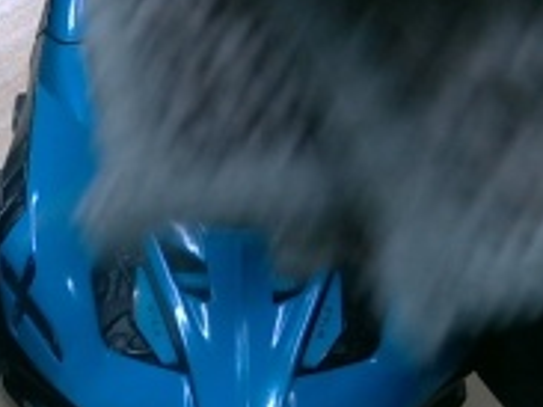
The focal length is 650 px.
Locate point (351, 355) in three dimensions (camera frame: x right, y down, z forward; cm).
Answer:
(0.8, 1.7, 7.5)

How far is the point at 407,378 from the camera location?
7.7 centimetres

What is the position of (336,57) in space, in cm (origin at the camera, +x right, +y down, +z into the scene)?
(0.6, -1.4, 6.3)

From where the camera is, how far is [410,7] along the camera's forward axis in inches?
2.48

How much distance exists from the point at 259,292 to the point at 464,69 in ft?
0.103

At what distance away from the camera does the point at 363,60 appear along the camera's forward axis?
0.063m

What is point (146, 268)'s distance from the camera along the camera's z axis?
7.3 cm

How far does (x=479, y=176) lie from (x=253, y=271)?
2.6 cm

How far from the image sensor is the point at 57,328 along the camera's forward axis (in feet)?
0.232

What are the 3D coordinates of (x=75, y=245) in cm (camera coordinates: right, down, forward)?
(-2.3, 0.5, 7.3)

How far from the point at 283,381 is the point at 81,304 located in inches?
0.94

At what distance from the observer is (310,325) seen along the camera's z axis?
0.074m

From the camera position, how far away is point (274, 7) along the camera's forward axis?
62 mm

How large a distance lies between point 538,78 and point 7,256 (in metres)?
0.059

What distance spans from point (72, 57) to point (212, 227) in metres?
0.030

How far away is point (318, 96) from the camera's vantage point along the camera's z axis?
2.50 inches

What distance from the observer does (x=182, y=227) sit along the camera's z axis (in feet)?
0.241

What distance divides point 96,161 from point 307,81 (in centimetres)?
2.8
